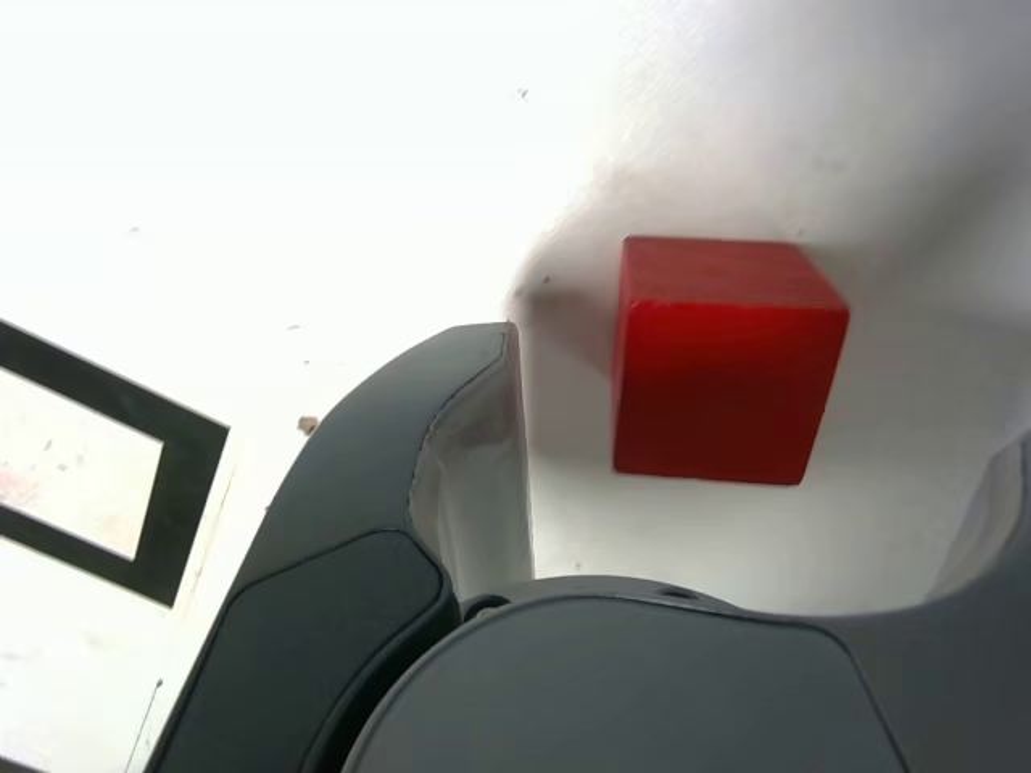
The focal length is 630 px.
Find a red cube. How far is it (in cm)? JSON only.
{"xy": [727, 371], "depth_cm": 11.9}
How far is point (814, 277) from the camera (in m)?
0.125
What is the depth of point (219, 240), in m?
0.163
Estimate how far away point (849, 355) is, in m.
0.156
